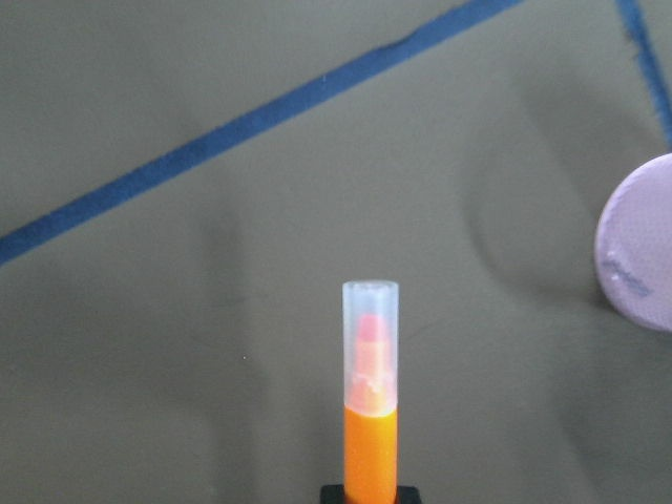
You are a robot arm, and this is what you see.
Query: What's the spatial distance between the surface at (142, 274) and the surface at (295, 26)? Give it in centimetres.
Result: About 12.4 cm
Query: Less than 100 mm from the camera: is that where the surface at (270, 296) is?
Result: Nope
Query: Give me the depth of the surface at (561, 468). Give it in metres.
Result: About 0.235 m
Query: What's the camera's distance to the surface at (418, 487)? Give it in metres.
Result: About 0.230 m
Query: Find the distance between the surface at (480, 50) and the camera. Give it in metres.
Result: About 0.212 m
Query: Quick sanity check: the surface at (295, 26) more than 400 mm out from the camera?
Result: Nope
